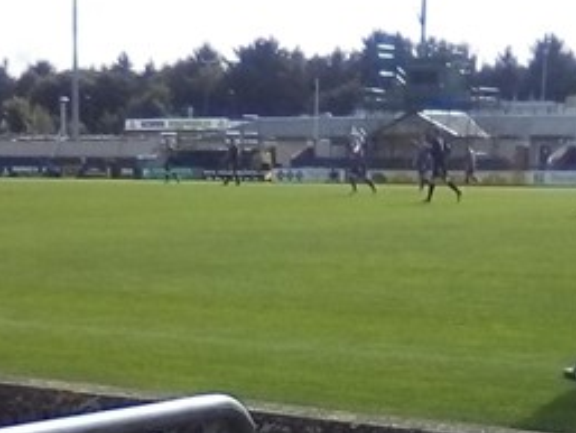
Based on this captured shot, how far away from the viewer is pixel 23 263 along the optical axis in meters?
17.2

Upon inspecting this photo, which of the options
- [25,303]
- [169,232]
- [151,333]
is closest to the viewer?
[151,333]

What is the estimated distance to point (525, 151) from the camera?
7233 centimetres

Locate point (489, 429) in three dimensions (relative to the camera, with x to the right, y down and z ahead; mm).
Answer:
(833, 882, 6086)

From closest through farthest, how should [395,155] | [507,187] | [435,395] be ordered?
[435,395]
[507,187]
[395,155]

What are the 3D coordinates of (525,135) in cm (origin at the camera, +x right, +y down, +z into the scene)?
(1290, -437, 8079)

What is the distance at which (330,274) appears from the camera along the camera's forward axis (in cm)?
1633

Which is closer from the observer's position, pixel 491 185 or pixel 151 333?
pixel 151 333

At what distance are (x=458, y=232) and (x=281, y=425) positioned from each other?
18.5m

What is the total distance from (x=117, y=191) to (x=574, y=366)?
115ft

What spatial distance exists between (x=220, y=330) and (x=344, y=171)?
53.5 m

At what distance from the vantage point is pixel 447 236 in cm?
2328

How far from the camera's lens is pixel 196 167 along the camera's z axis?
69.9 metres

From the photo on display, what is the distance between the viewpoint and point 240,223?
2645 centimetres

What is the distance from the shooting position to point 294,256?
1891cm

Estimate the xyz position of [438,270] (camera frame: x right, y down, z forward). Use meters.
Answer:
(1.73, 0.62, 16.99)

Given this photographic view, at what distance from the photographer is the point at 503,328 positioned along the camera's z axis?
38.1 ft

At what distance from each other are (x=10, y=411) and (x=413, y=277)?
31.7 feet

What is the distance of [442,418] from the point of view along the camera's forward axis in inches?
297

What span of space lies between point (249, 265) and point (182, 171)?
51.3 meters

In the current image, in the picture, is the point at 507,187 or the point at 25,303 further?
the point at 507,187

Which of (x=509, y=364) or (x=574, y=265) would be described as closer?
(x=509, y=364)

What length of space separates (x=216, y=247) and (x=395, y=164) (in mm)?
47477
